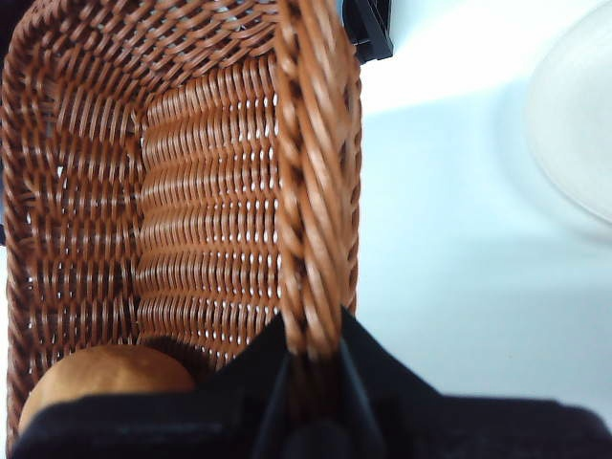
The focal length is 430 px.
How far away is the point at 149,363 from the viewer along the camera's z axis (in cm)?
18.8

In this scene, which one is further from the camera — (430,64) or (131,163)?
(430,64)

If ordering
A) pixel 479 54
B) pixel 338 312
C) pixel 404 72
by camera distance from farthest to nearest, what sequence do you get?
pixel 404 72 → pixel 479 54 → pixel 338 312

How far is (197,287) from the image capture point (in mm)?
211

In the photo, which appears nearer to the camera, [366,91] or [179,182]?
[179,182]

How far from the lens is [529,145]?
0.322m

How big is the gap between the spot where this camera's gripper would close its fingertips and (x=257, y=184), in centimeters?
8.8

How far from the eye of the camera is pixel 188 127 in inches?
8.67

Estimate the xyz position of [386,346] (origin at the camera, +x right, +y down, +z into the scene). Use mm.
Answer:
(52, 85, 310)

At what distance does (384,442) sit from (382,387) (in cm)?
1.6

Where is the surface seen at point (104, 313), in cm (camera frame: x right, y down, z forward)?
(-11.3, 4.6, 23.4)

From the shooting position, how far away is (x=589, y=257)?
272 mm

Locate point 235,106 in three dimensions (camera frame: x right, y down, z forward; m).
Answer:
(-0.036, -0.057, 0.202)

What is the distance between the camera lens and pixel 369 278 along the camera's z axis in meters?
0.338

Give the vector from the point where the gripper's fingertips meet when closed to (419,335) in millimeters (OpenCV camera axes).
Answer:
(73, 45, 179)

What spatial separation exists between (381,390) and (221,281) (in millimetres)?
132

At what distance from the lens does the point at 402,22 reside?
0.443 meters

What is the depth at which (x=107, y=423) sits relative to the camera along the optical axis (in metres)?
0.053

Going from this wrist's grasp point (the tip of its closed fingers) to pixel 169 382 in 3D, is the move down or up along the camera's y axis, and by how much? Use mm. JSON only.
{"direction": "down", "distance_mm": 36}

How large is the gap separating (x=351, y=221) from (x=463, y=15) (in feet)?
1.201

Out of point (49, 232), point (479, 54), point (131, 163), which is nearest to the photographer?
point (49, 232)

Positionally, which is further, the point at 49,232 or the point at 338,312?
the point at 49,232

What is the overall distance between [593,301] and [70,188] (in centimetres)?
30.6

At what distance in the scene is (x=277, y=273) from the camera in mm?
181

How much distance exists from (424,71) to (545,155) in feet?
0.474

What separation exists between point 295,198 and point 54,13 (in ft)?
0.559

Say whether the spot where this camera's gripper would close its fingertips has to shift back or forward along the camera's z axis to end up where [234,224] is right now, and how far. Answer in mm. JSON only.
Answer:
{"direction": "forward", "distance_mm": 73}
